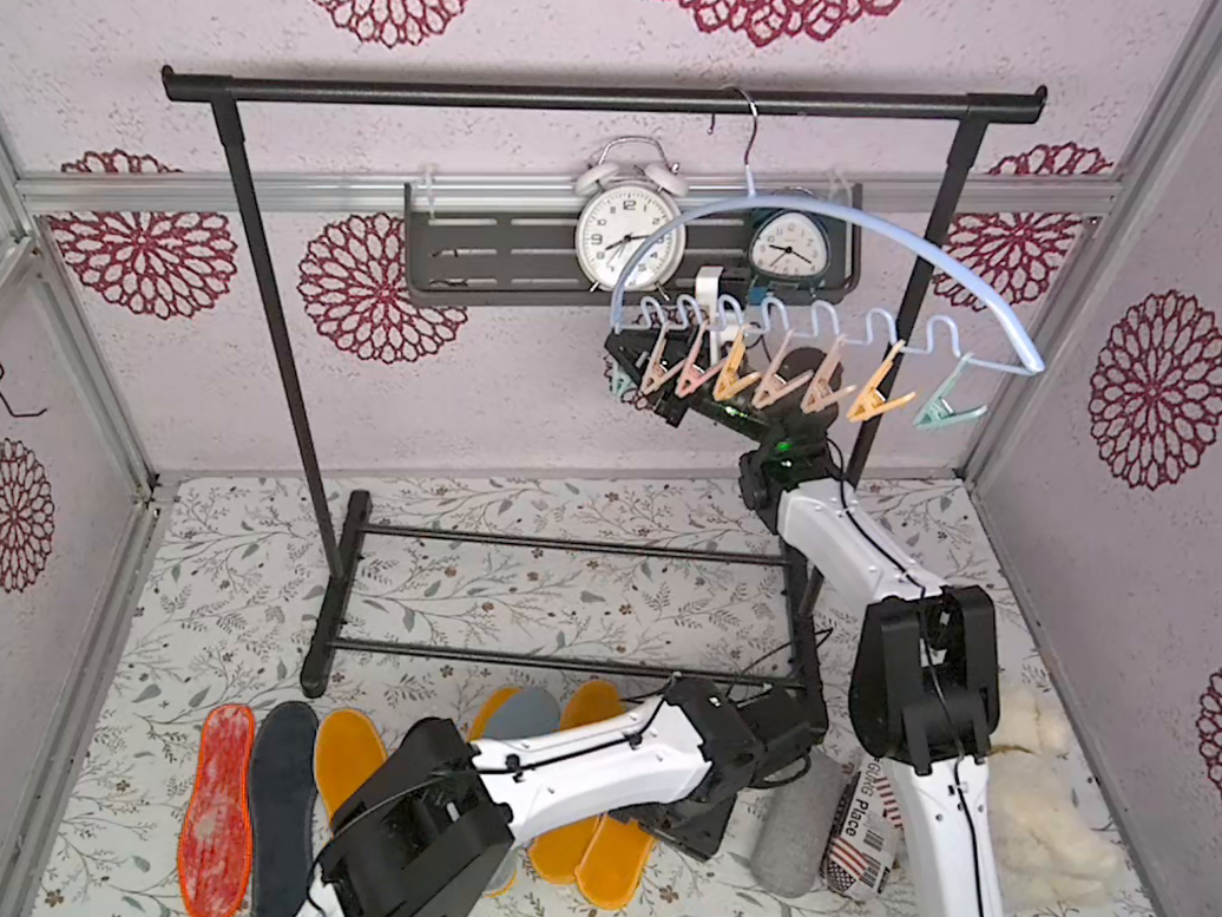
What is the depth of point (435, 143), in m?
0.924
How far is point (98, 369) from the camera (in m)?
1.113
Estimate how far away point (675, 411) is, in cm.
84.7
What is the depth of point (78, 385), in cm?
111.3
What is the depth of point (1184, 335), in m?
0.895
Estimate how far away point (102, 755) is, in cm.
96.5
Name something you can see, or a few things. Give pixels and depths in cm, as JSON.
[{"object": "red translucent gel insole", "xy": [217, 831], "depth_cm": 90.2}, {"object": "grey felt roll", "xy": [792, 821], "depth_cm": 88.3}]
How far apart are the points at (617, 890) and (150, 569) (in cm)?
71.1
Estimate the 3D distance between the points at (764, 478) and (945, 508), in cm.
52.2
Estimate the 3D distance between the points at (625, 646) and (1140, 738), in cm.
56.9
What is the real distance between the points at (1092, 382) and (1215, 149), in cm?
26.3
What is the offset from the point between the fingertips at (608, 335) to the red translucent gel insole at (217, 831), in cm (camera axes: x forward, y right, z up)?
2.9, -39.8, -50.2
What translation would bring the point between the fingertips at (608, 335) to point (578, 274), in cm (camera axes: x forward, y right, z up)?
6.8, -2.5, 8.3
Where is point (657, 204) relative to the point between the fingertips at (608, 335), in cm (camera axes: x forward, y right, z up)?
0.8, 5.1, 13.4
